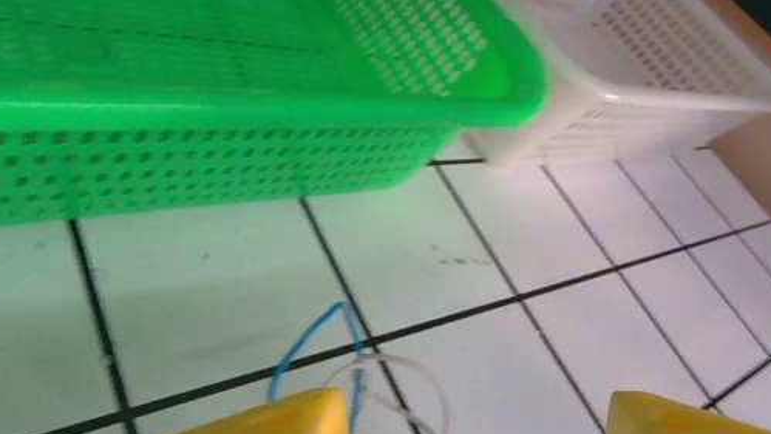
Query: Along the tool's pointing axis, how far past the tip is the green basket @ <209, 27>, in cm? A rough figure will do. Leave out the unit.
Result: 28
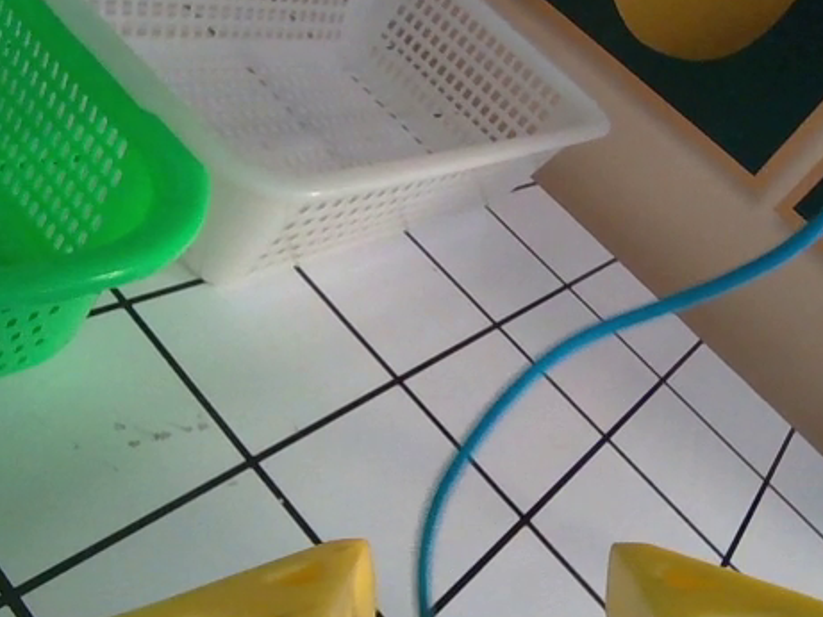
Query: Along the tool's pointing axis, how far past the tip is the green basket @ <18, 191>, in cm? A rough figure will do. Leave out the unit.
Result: 24
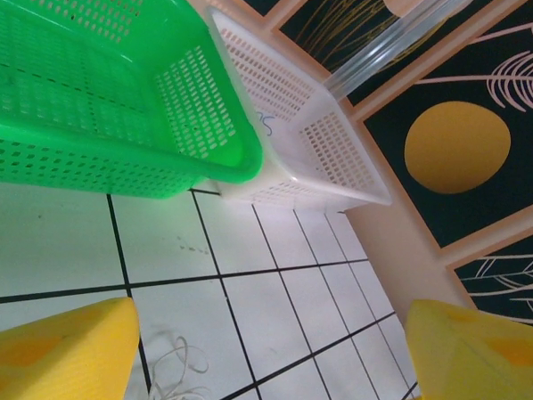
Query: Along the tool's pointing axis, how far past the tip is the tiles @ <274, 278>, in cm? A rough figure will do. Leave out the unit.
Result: 25
